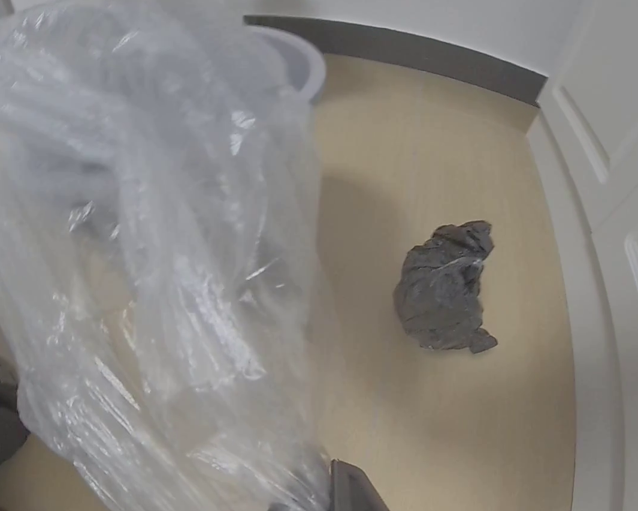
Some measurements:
What distance separates pixel <487, 357> from the camera? A rough figure will do.
33 cm
What distance separates pixel <465, 331> from the camera? A rough figure will do.
25 cm
What distance separates pixel <586, 469> from the camera? A rough figure will do.
22 cm
